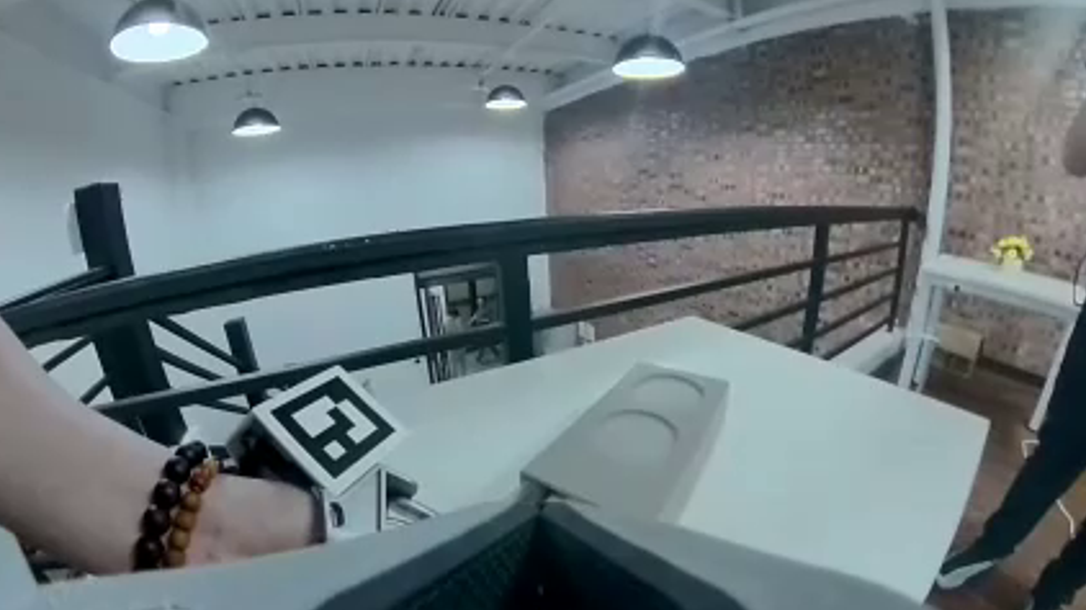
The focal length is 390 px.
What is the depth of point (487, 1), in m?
3.204
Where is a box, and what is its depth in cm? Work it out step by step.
Position in the image: (634, 431)
Endpoints: (585, 411), (700, 469)
Size in the image = sqrt((700 - 585)^2 + (469 - 411)^2) = 129 px
Actual size: about 12.0 cm
Depth = focal length * actual size / size in the image = 390 * 12.0 / 129 = 36.3 cm
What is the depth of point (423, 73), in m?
4.840
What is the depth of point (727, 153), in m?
3.464
